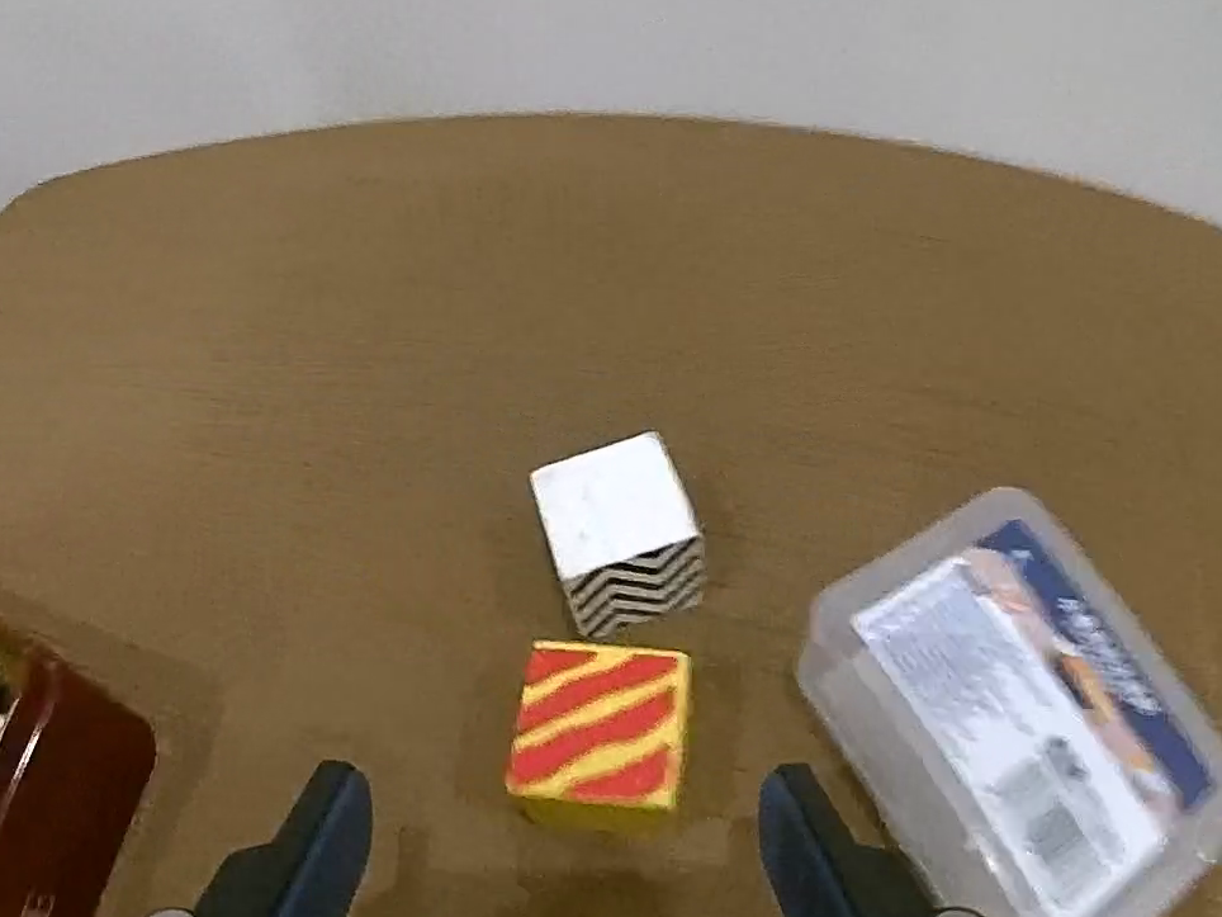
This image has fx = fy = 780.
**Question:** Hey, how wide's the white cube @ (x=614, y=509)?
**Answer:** 3.4 cm

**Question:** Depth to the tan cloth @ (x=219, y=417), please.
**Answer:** 26.4 cm

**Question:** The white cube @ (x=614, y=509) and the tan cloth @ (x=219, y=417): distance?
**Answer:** 16.6 cm

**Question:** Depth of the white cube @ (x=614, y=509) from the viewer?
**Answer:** 18.3 cm

